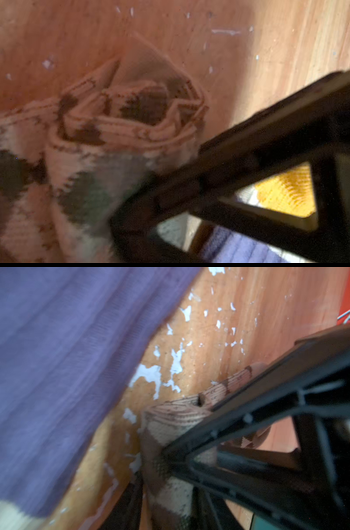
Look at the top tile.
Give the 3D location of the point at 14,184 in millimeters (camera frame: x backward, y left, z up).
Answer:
(-75, 51, -16)

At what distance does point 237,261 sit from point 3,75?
0.136 metres

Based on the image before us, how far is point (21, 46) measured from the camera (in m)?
0.078

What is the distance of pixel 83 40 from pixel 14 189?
0.173 ft

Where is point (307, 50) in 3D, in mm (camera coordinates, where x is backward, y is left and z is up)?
(-175, -83, 48)

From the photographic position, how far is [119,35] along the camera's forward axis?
98 mm

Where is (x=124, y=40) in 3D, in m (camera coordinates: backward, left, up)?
(-0.099, 0.020, 0.034)

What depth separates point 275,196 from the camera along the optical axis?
0.157m

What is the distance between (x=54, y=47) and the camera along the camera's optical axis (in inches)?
3.30

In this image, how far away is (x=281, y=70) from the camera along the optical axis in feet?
0.531

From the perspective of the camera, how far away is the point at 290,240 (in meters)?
0.099

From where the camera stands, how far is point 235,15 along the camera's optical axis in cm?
13.3

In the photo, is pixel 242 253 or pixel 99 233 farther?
pixel 242 253

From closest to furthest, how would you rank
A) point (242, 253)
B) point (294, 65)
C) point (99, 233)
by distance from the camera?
point (99, 233)
point (242, 253)
point (294, 65)

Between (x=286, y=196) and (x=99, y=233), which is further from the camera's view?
(x=286, y=196)

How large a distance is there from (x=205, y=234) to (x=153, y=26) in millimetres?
101

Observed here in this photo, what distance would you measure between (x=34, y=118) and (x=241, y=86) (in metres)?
0.105

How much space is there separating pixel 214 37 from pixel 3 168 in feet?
0.342

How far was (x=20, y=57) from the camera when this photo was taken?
0.256ft

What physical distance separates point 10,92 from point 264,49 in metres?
0.130

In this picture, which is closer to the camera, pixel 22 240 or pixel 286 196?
pixel 22 240

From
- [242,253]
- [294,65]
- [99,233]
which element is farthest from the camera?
[294,65]

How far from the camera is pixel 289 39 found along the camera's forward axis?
16.2cm
